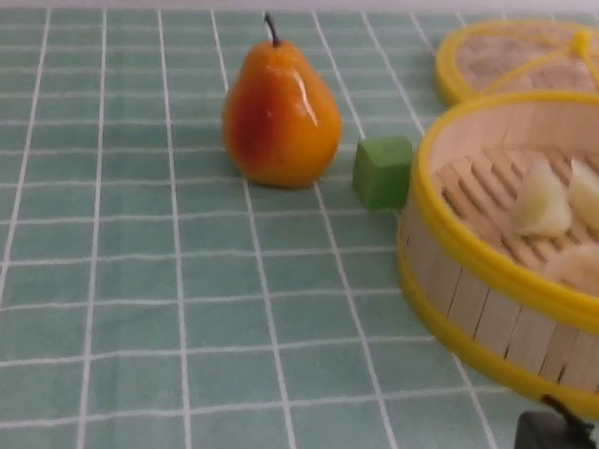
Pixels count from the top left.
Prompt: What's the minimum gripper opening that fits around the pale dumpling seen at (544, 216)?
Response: The width of the pale dumpling seen at (544, 216) is 1.1 inches.

